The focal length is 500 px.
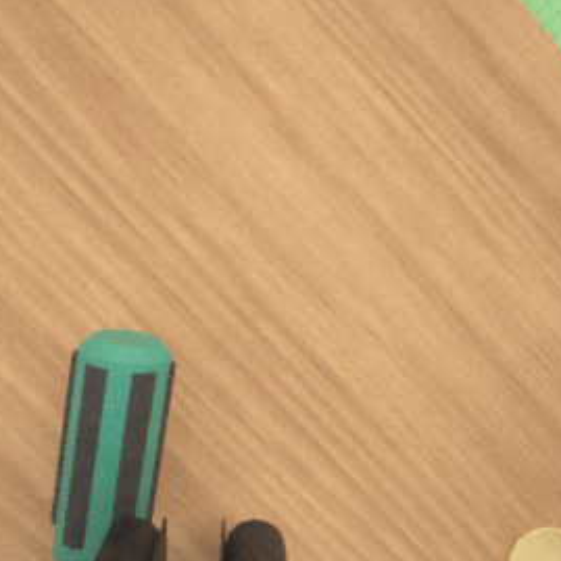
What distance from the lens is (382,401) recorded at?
134 millimetres

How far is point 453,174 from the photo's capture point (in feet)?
0.426

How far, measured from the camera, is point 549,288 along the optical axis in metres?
0.135

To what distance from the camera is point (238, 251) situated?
12.8 cm

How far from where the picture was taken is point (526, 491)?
0.139m

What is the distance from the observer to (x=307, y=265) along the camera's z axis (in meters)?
0.129

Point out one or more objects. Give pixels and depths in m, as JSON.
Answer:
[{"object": "coin", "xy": [545, 559], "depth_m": 0.140}, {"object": "screwdriver", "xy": [109, 441], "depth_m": 0.107}]

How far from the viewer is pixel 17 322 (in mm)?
125
